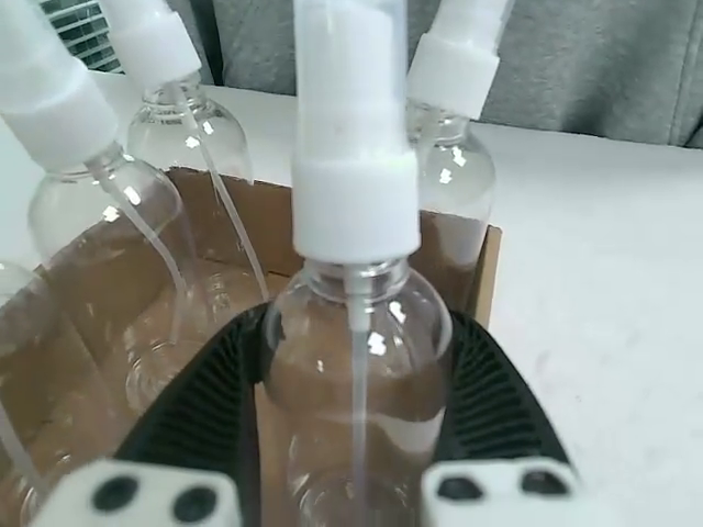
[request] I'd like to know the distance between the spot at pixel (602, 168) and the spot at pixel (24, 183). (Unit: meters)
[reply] 0.368 meters
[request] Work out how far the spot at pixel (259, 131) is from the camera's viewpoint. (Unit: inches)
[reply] 14.5 inches
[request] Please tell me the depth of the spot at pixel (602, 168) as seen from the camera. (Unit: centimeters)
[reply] 33.4 centimeters
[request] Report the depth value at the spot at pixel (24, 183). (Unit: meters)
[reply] 0.301 meters
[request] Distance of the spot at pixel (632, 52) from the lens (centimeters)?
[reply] 32.4 centimeters
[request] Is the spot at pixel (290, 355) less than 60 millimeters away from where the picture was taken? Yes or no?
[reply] no
